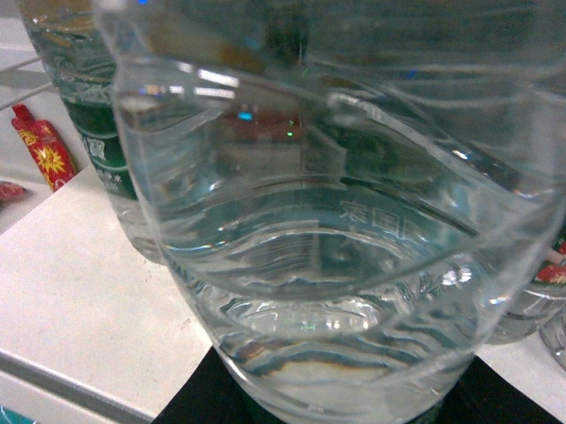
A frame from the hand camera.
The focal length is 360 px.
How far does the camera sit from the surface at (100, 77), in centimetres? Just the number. 15.1
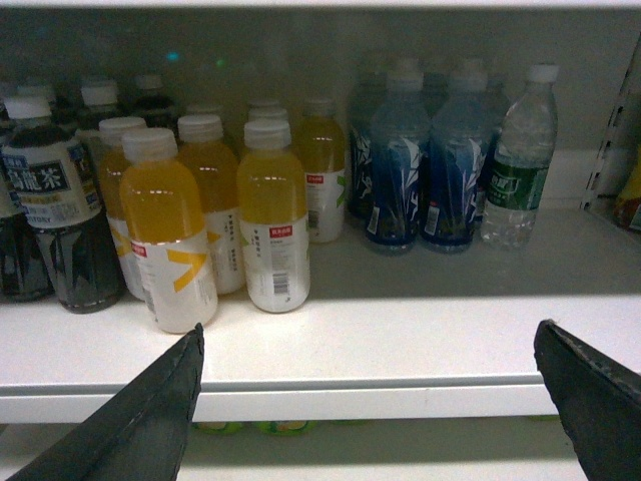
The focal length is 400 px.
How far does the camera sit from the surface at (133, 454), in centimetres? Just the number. 7.0
